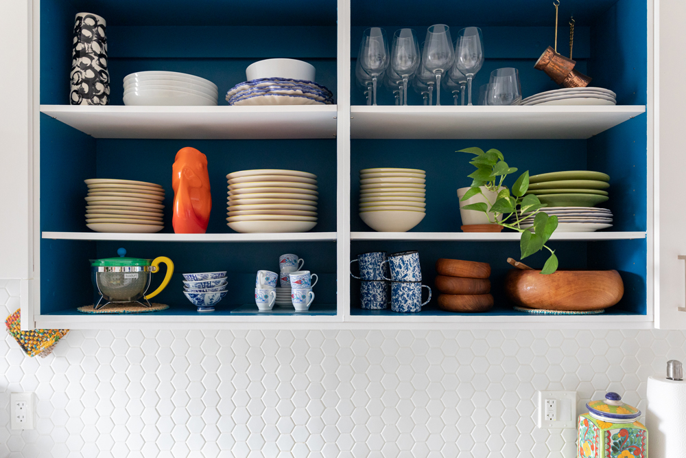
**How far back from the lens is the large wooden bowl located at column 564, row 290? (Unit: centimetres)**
The distance from the camera to the large wooden bowl located at column 564, row 290 is 147 centimeters.

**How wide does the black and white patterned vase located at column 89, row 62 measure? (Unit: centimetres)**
A grasp on the black and white patterned vase located at column 89, row 62 requires a jaw opening of about 10 centimeters.

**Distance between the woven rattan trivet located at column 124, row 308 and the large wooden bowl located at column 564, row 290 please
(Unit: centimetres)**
The large wooden bowl located at column 564, row 290 lies at a distance from the woven rattan trivet located at column 124, row 308 of about 122 centimeters.

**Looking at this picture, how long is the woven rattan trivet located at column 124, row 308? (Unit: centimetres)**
The longest measurement of the woven rattan trivet located at column 124, row 308 is around 26 centimeters.

